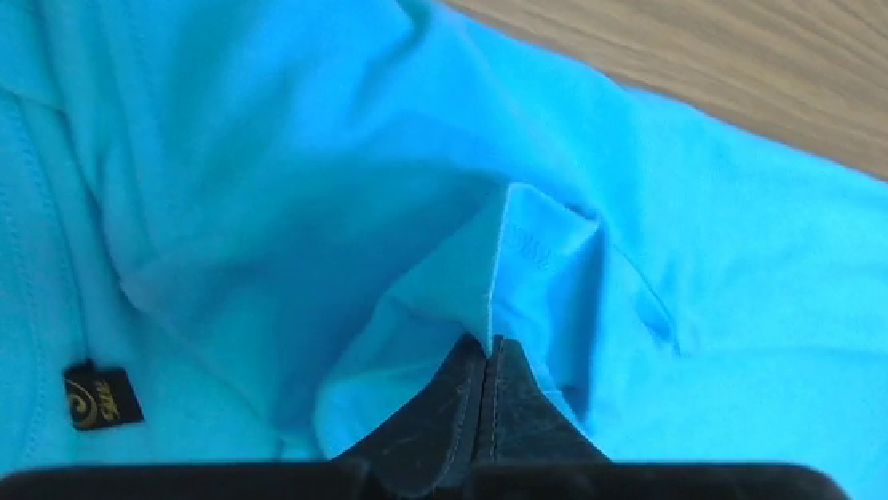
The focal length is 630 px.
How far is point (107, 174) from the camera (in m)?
0.134
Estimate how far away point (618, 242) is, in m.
0.224
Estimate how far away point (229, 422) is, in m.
0.169
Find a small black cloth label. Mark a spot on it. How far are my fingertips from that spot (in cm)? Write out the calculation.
Where the fingertips would meet: pixel (491, 347), depth: about 14.9 cm
Small black cloth label: pixel (101, 396), depth: about 14.6 cm
Forward = object depth - fingertip depth = 14.6 - 14.9 = -0.3 cm
Right of the fingertips: about -9.2 cm
Down from the fingertips: about 1.2 cm
Total distance = sqrt(forward^2 + right^2 + down^2) = sqrt((-0.3)^2 + (-9.2)^2 + 1.2^2) = 9.3 cm
